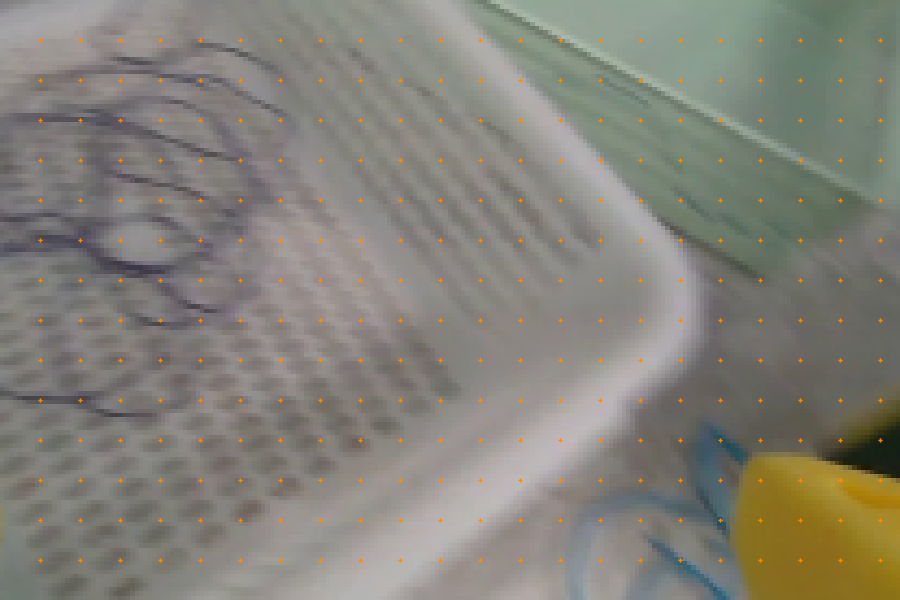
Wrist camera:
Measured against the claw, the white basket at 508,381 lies right.
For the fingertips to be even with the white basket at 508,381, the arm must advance 7.8 inches.
